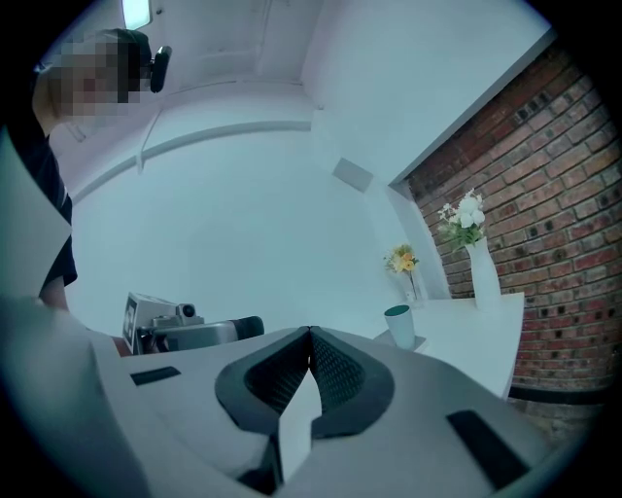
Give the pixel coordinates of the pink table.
The camera can't see the pink table from here.
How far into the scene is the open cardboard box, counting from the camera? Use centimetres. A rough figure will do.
I can't see the open cardboard box here.
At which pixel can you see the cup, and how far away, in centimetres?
(397, 324), 35 cm
